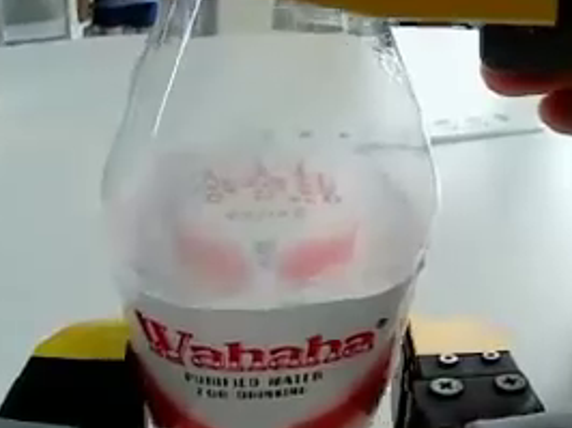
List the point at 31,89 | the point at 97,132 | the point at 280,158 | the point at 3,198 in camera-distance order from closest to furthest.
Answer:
the point at 280,158 → the point at 3,198 → the point at 97,132 → the point at 31,89

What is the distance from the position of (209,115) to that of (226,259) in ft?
0.066

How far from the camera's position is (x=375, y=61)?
0.199 ft

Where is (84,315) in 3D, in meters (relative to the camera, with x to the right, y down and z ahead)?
(-0.094, 0.052, 0.199)

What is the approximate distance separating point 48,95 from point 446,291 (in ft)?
1.569

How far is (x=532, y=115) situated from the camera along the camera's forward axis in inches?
18.67

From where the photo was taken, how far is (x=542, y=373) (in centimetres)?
17.4

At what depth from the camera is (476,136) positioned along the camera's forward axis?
16.13 inches

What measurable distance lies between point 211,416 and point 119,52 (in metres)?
0.730

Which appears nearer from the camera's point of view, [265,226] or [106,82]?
[265,226]

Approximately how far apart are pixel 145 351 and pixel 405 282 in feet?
0.151

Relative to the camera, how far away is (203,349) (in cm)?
7.0

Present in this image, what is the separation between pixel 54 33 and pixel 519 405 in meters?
2.513

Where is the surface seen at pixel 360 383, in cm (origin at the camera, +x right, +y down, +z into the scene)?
(1.4, 3.2, 8.1)

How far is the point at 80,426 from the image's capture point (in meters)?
0.069

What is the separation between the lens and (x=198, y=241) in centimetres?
6.3

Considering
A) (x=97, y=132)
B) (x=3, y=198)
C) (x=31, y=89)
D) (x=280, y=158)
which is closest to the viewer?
(x=280, y=158)

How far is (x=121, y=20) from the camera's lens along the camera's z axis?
2.201 meters

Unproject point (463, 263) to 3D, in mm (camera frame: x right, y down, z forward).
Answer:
(101, 31, 247)

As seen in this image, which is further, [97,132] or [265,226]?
[97,132]

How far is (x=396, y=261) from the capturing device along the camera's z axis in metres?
0.070
